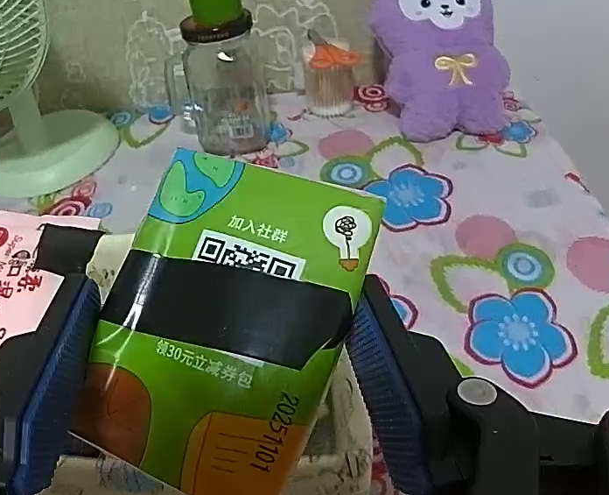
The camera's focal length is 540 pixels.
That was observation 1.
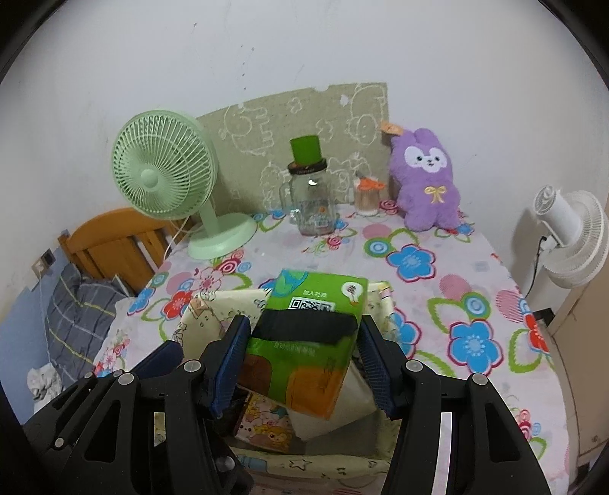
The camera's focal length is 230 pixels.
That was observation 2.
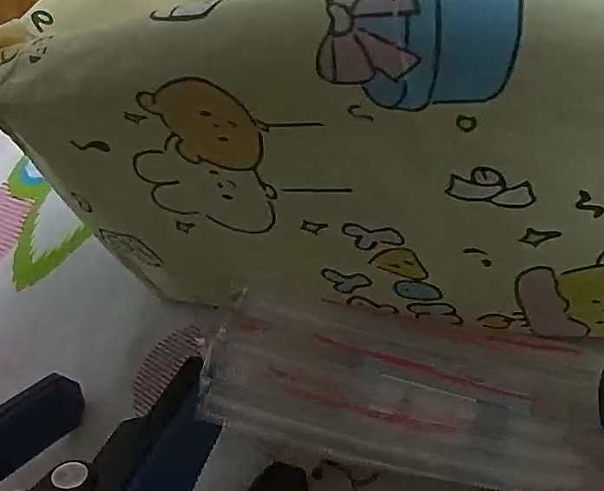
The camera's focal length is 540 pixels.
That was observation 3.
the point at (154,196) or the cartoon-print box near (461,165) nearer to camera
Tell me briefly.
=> The cartoon-print box near (461,165) is in front.
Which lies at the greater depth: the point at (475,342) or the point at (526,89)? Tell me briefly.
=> I think the point at (475,342).
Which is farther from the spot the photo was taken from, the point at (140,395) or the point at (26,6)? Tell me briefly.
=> Probably the point at (26,6).
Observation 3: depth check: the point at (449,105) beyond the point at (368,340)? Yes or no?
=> No
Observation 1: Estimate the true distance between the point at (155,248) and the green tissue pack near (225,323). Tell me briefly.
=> I get 0.023 meters.
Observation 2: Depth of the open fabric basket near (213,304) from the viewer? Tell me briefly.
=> The camera is 0.232 meters from the open fabric basket near (213,304).
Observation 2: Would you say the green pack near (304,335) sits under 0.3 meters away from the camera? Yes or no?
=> Yes
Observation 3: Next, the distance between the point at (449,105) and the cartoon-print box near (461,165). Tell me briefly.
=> Estimated: 0.014 meters.
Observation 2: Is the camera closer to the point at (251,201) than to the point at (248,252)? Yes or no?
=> No
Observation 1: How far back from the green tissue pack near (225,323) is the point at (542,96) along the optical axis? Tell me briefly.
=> by 0.583 meters
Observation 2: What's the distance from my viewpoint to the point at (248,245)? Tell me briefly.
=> It's roughly 0.487 meters from the lens.
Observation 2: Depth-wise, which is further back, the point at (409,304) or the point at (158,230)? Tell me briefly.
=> I'd go with the point at (158,230).
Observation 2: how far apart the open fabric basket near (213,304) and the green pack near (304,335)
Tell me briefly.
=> They're about 0.161 meters apart.
